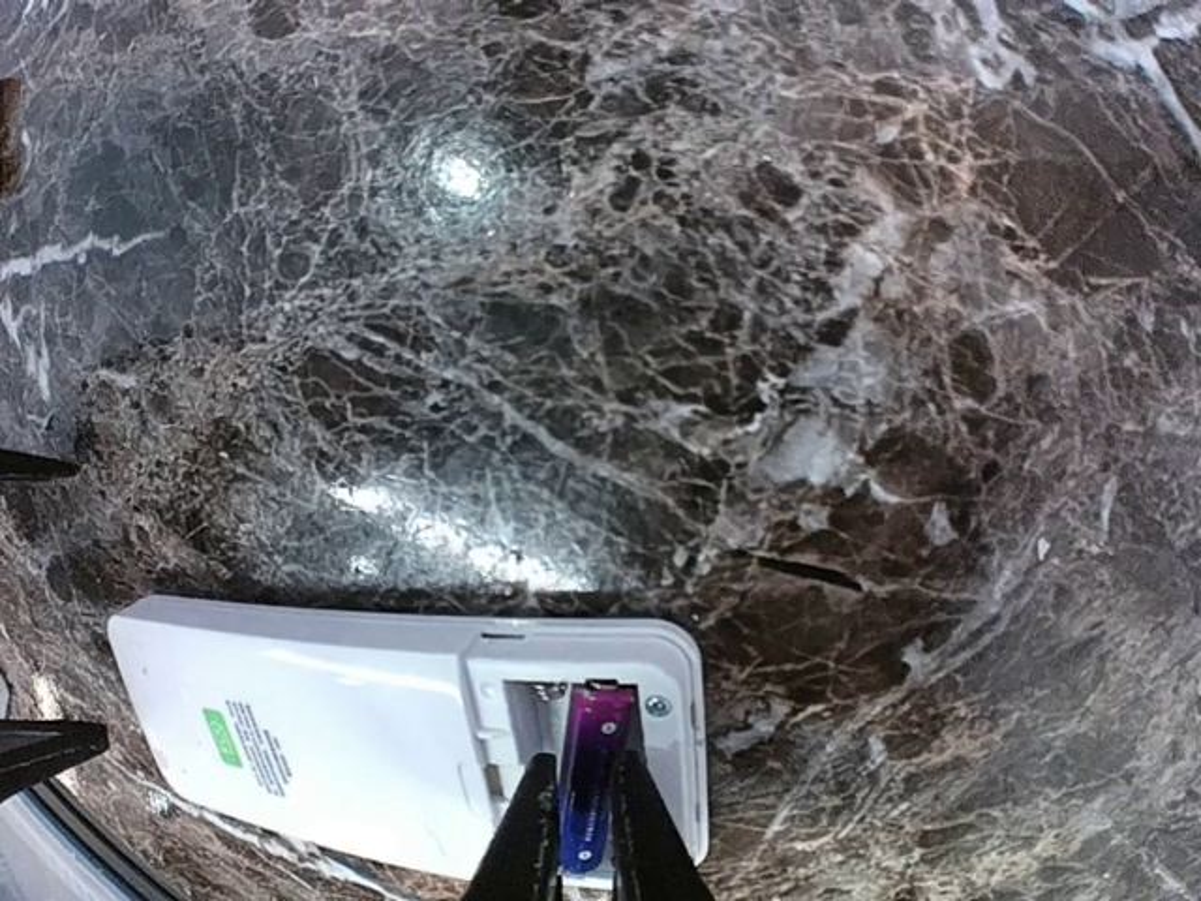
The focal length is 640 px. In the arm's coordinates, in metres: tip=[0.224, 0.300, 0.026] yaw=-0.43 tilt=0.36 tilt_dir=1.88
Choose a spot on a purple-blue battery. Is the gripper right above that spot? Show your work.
Purple-blue battery: pixel (603, 712)
Spot straight below the gripper: (588, 770)
Error right in the image: about 0.003 m
Error up in the image: about 0.011 m
Image right, in the arm's axes = (cos(yaw), sin(yaw)) = (cos(-0.43), sin(-0.43)) = (0.909, -0.417)
Image up, in the arm's axes = (-sin(yaw), cos(yaw)) = (0.417, 0.909)
Move = error right * image right + error up * image up = 0.003 * (0.909, -0.417) + 0.011 * (0.417, 0.909) = (0.007, 0.009) m
Goal = tip + move = (0.224, 0.300) + (0.007, 0.009) = (0.231, 0.309) m
Length of the move = sqrt(0.007^2 + 0.009^2) = 0.011 m
Lined up (within 0.02 m)? 0.011 < 0.02, so yes
